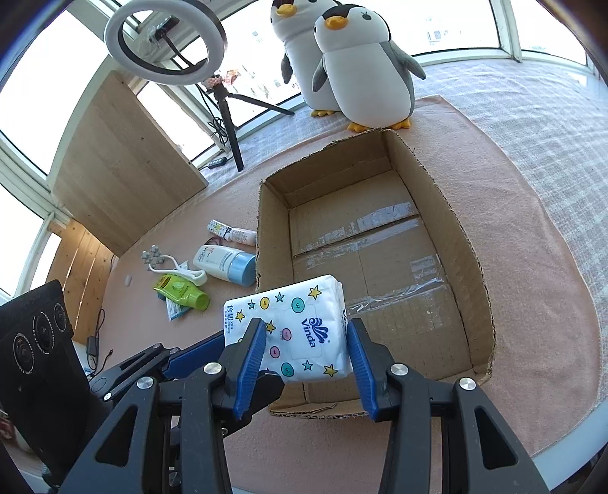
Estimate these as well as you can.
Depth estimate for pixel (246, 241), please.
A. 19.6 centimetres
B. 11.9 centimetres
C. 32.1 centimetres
C
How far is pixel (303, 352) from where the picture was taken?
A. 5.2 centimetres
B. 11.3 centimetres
B
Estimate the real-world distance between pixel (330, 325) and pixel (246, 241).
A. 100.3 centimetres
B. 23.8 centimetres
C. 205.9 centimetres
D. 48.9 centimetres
B
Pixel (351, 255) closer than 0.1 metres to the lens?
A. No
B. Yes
A
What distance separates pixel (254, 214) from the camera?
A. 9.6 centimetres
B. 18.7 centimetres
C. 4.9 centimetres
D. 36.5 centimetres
D
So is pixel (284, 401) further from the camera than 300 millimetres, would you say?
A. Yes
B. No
B
